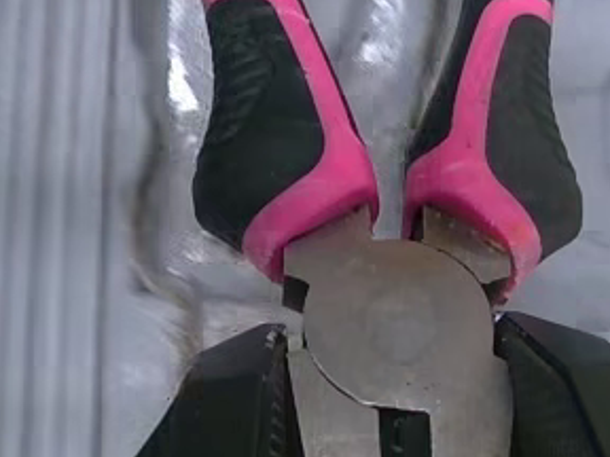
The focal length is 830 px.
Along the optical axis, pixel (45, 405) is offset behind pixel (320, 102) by 4.6 cm.
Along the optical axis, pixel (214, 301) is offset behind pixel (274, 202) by 5.5 cm.
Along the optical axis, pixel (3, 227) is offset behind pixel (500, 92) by 5.5 cm.
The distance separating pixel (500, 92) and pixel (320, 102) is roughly 2.3 cm.
